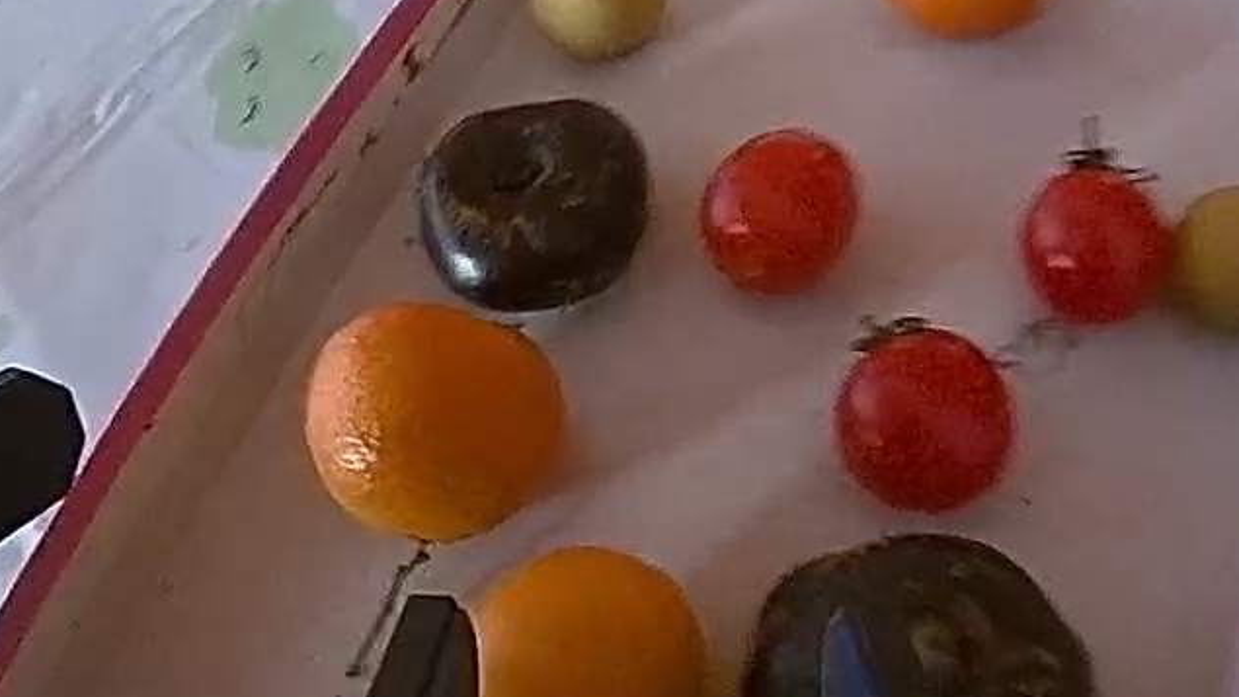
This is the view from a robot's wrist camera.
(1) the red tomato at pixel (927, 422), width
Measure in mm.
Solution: 27 mm.
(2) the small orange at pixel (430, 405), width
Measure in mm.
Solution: 40 mm.
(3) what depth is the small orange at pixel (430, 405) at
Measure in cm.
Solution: 17.5 cm.
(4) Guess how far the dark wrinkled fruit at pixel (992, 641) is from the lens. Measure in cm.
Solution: 14.6 cm.
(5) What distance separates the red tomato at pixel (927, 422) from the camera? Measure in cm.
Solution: 17.1 cm.
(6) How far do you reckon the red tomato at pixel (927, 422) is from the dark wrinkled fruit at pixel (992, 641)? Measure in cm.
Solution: 3.7 cm.
